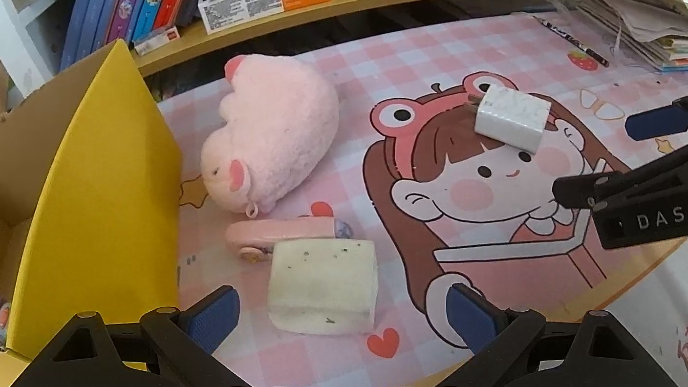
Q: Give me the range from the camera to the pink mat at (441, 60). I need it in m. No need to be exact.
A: 0.33 m or so.
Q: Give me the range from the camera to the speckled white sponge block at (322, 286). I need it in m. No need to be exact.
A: 0.17 m or so.
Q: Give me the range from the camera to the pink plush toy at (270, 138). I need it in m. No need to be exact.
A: 0.21 m or so.
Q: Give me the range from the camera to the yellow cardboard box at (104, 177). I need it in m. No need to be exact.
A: 0.16 m or so.
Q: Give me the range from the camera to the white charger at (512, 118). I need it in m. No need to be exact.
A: 0.23 m or so.
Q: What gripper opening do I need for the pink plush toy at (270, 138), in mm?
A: 68 mm, roughly.
